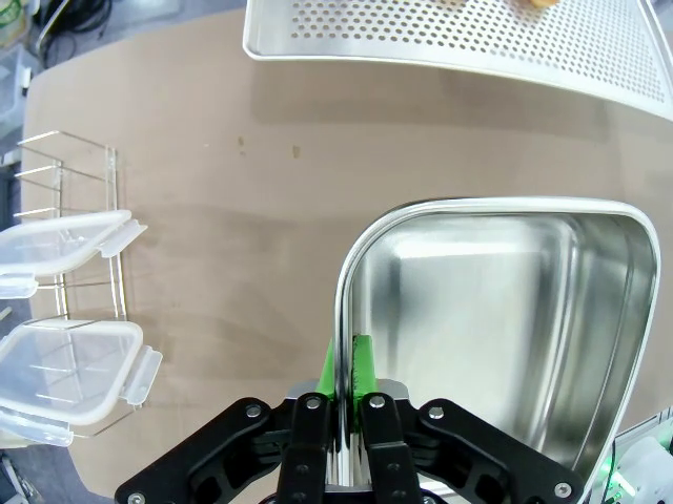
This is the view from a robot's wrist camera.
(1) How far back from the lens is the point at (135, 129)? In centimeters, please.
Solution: Roughly 37.1 centimeters.
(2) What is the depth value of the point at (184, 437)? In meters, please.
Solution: Estimated at 0.378 meters.
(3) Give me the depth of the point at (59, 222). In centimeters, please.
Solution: Around 33.3 centimeters.
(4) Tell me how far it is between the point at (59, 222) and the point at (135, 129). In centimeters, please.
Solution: Close to 13.3 centimeters.
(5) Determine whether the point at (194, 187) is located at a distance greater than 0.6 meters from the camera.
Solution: no
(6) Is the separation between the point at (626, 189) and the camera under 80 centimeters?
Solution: yes
